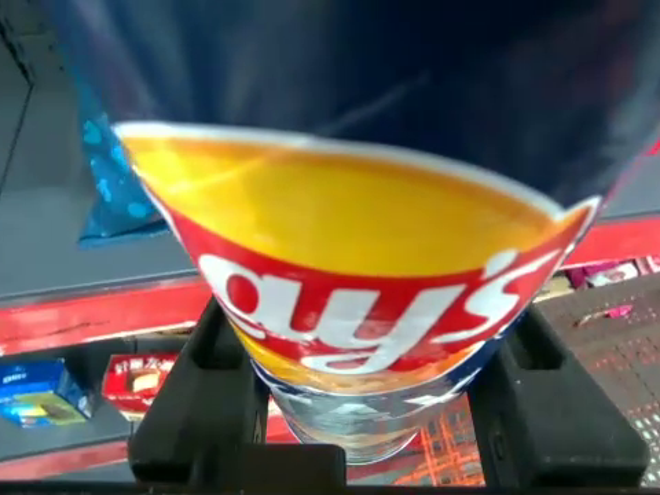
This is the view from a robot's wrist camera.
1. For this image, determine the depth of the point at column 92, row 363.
65.5 cm.
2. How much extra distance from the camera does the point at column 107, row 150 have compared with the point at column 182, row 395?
24.3 cm.
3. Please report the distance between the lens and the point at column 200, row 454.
6.9 cm.
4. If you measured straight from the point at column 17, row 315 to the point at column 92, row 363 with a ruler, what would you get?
36.2 cm.
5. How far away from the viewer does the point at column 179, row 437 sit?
7.2 cm.
